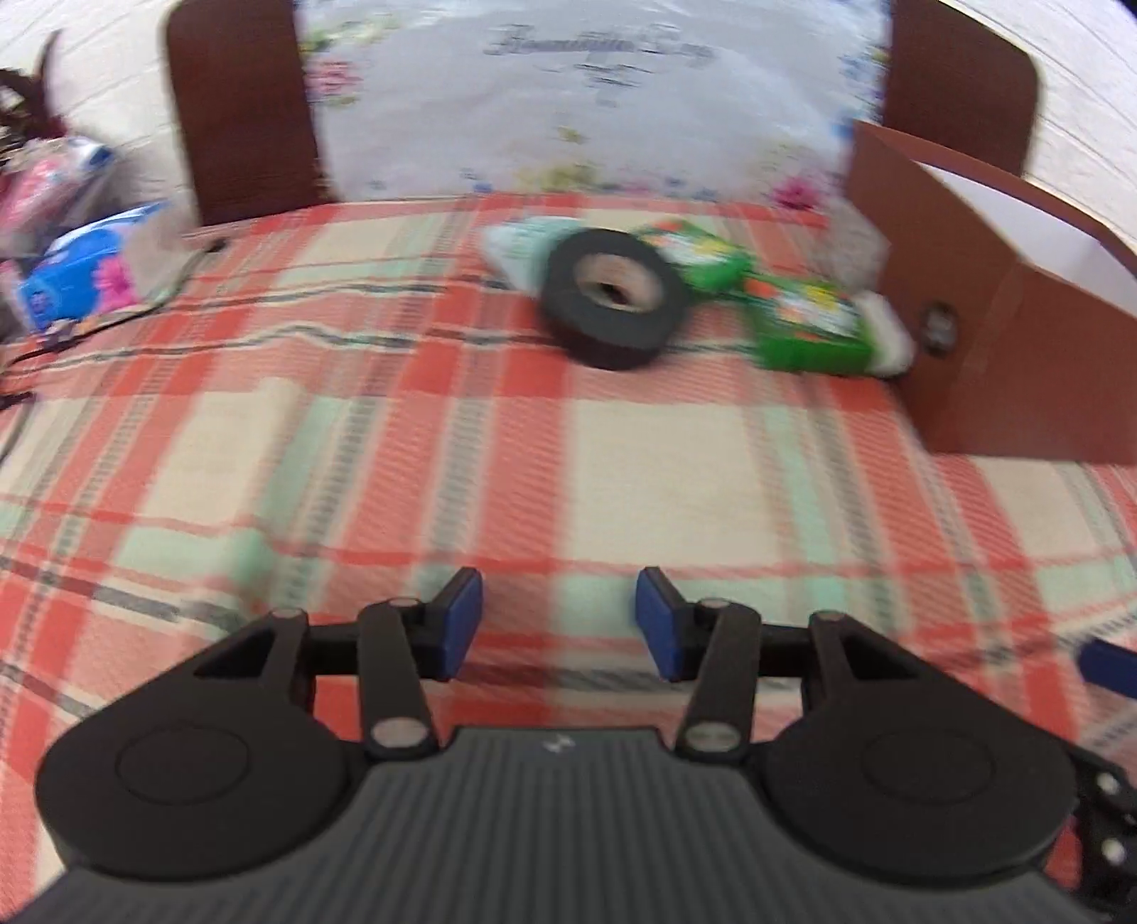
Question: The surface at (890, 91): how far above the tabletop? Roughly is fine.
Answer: About 125 mm.

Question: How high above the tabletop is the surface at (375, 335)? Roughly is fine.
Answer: About 0 mm.

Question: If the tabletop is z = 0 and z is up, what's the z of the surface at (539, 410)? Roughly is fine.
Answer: About 0 mm.

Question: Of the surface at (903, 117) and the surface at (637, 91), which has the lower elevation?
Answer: The surface at (637, 91).

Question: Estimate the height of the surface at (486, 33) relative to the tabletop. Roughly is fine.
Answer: About 132 mm.

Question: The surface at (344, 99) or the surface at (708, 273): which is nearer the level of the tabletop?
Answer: The surface at (708, 273).

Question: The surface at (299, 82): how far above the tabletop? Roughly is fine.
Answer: About 115 mm.

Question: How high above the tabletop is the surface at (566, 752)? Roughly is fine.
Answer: About 80 mm.

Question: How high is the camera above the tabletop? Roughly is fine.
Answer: About 147 mm.

